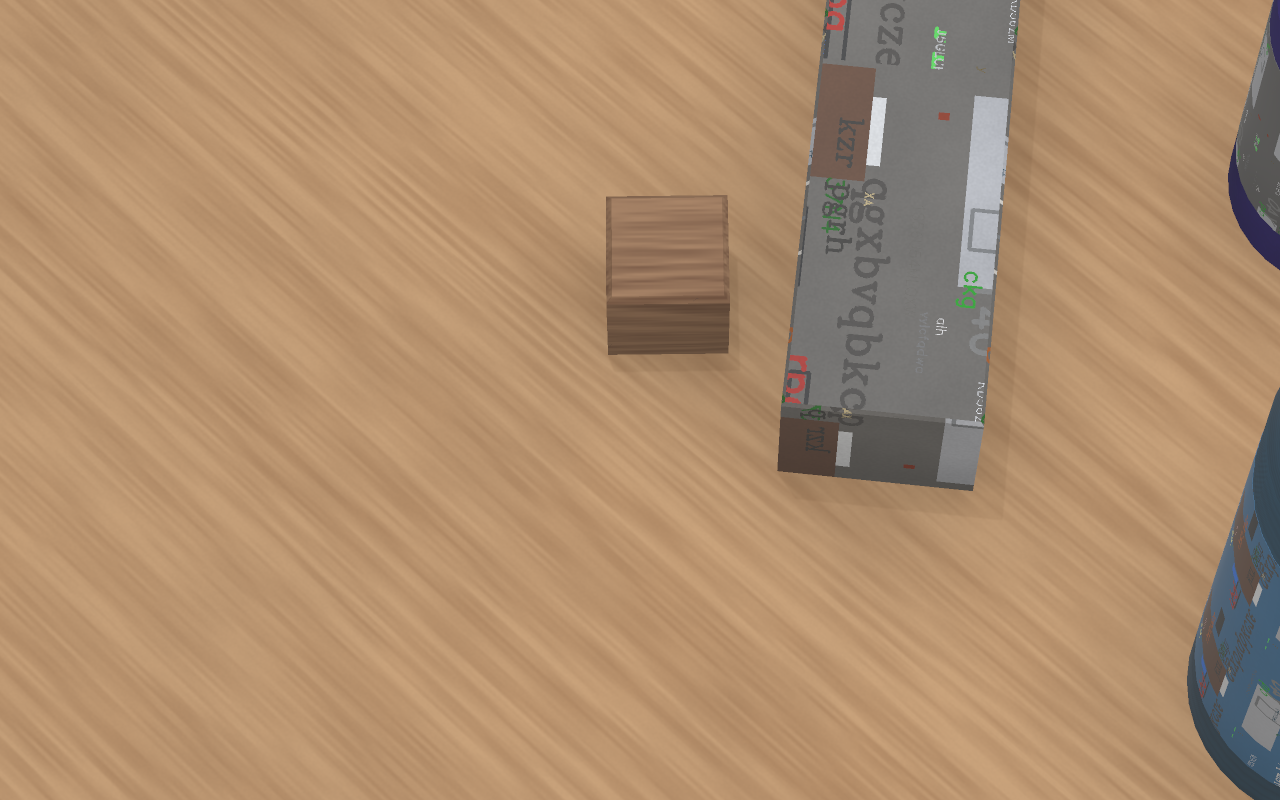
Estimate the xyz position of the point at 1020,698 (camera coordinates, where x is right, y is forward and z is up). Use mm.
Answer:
(89, 863, -69)

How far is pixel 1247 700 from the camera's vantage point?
81.5 cm

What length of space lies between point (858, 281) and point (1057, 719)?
0.368ft

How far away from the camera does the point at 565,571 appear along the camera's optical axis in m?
0.88

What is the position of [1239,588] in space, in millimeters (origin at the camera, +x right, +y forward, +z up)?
(128, 789, -40)

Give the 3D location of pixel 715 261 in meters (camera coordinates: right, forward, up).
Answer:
(0.018, 0.881, 0.033)

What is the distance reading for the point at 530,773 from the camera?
85.6 cm

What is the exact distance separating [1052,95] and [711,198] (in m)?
0.10

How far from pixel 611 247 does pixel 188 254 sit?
110mm

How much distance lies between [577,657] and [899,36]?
0.558ft

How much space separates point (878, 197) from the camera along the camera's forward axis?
87.9 centimetres

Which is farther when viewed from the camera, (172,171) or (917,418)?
(172,171)

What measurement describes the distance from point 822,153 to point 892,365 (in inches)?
2.31

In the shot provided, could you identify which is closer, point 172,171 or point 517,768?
point 517,768

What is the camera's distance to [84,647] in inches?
34.27

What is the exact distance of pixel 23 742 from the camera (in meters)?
0.86

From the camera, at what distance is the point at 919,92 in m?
0.89

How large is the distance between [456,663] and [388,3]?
0.18m

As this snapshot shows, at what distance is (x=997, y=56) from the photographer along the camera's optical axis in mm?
896

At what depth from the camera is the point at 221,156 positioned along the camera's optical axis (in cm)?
92.8
